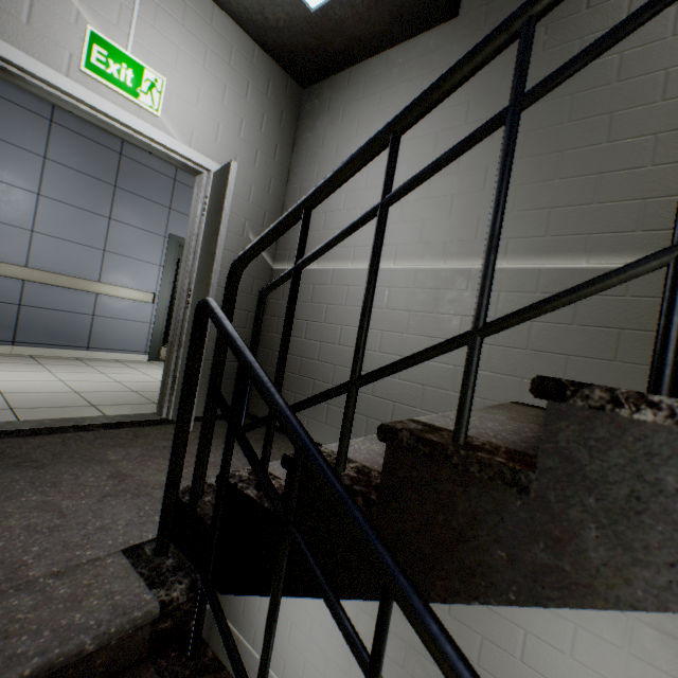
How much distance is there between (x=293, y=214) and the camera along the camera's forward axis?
1130 mm

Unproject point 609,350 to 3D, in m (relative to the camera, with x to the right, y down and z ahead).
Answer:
(1.39, 0.06, 1.74)

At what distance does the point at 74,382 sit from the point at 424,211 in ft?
12.3

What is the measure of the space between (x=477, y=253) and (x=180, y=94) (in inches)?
98.6

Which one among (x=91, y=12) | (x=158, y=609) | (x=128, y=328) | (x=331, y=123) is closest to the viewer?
(x=158, y=609)

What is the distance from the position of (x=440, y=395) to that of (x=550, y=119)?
1.80 meters

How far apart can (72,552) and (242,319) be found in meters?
2.28

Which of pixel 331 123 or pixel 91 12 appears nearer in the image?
pixel 91 12

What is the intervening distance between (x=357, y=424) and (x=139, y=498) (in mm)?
1508

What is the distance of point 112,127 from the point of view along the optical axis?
2354mm

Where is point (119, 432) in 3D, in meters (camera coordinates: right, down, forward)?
(-1.51, 0.64, 2.33)

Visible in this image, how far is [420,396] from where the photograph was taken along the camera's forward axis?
2340mm

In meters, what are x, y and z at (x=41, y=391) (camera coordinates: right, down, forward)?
(-2.62, 0.46, 2.99)

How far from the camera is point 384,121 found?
2.79 metres

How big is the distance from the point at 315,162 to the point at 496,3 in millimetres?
1711

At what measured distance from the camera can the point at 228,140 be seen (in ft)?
9.58

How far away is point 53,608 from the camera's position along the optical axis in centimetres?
95

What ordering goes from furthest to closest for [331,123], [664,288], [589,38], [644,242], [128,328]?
[128,328]
[331,123]
[589,38]
[644,242]
[664,288]

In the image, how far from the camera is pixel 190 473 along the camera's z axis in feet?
6.28

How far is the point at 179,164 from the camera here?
2811 millimetres

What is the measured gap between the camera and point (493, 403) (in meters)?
2.05

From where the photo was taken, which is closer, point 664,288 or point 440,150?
point 664,288

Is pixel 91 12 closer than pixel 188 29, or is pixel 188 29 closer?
pixel 91 12
